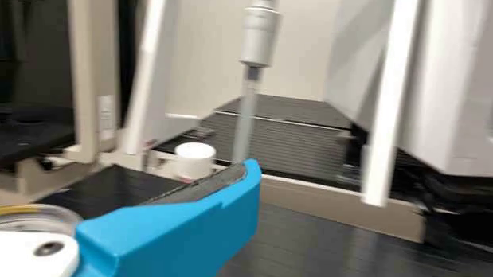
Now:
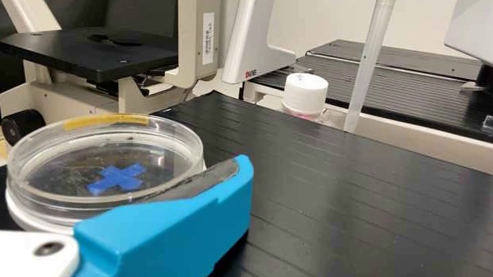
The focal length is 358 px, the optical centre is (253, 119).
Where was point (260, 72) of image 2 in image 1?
[163, 140]
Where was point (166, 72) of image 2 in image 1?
[67, 149]
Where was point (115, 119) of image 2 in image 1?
[6, 213]
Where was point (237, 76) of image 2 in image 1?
[137, 147]
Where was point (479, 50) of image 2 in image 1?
[342, 109]
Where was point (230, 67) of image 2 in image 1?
[128, 141]
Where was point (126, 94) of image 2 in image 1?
[26, 173]
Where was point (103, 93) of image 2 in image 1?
[7, 171]
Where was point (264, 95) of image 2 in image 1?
[166, 160]
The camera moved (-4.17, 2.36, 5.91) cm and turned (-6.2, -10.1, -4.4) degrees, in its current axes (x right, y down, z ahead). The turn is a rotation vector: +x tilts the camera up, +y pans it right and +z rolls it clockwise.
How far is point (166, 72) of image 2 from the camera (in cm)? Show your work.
Match in image 1: (67, 149)
Lens distortion: small
Corrected for the turn = (67, 149) rotated by (6.2, 10.1, 4.4) degrees = (141, 98)
Shift in y = 98 - 72 = 26 px
Pixels from centre = 98 - 119 = -21 px
Depth = (focal length * move down - pixels from centre * move ahead) / shift = (358 * 2.36 - (-21) * 5.91) / 26 = (844.88 - (-124.11)) / 26 = 968.99 / 26 = 37.3 cm
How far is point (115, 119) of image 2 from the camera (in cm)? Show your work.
Match in image 1: (6, 213)
Lens distortion: small
Corrected for the turn = (6, 213) rotated by (6.2, 10.1, 4.4) degrees = (89, 151)
Shift in y = 151 - 119 = 32 px
Pixels from centre = 151 - 119 = 32 px
Depth = (focal length * move down - pixels from centre * move ahead) / shift = (358 * 2.36 - 32 * 5.91) / 32 = (844.88 - 189.12) / 32 = 655.76 / 32 = 20.5 cm
